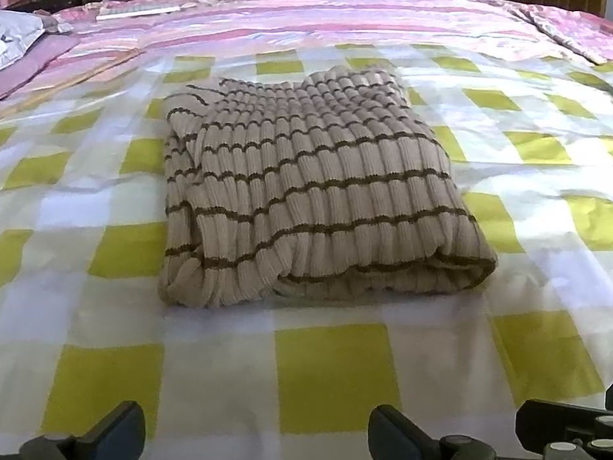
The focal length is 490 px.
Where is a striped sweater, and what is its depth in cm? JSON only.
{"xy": [312, 191], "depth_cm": 24.7}
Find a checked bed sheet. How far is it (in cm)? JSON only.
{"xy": [319, 368], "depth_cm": 22.6}
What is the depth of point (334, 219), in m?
0.242
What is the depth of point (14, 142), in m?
0.456
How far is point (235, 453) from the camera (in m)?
0.199
